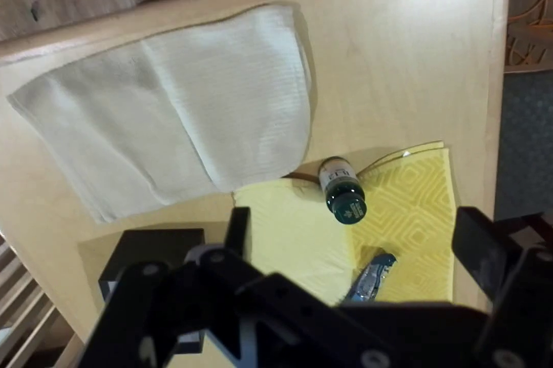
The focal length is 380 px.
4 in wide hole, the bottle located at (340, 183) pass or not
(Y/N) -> Y.
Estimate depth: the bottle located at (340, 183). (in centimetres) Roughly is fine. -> 47 cm.
